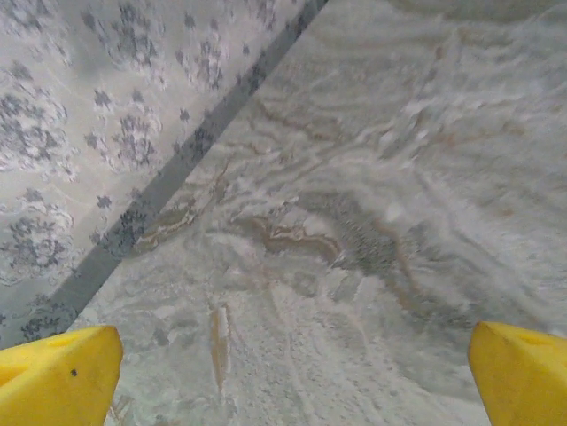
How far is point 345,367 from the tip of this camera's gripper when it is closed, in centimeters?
10.8

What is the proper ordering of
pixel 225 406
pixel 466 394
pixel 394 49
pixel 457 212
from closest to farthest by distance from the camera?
pixel 466 394, pixel 225 406, pixel 457 212, pixel 394 49

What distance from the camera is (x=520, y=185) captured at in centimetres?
22.0

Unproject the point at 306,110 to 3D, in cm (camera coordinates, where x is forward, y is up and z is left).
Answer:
(32.2, 9.5, -1.8)

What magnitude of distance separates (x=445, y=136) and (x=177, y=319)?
0.762 ft

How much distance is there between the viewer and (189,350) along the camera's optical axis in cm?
21.5

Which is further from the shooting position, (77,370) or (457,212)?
(457,212)

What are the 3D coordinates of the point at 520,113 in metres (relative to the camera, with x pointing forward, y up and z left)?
(0.254, 0.074, -0.172)

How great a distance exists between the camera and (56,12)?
23.7 centimetres

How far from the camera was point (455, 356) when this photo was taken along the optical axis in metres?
0.174

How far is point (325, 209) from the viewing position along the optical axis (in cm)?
24.9

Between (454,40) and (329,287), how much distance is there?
271 millimetres

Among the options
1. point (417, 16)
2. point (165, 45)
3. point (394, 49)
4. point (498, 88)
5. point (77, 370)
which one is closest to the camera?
point (77, 370)

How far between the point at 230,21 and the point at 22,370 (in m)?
0.383

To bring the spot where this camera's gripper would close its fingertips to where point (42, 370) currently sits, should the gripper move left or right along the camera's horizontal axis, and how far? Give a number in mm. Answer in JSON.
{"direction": "left", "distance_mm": 49}

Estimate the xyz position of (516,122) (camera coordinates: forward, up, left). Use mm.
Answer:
(250, 66, -166)

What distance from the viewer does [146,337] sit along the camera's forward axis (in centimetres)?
22.7

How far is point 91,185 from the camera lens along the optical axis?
0.291 m

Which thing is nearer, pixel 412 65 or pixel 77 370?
pixel 77 370

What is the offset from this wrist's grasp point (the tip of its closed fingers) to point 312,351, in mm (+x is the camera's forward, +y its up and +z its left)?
(102, -42, -12)

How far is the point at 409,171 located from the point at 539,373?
19.5cm

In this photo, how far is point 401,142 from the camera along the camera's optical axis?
10.55 inches

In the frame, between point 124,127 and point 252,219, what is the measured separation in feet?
0.478

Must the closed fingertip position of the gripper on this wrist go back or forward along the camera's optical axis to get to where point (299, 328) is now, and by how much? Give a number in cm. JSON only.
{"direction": "forward", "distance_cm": 11.1}

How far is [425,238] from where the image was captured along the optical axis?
0.216m

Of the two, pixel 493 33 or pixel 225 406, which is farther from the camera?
pixel 493 33

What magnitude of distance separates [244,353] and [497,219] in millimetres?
172
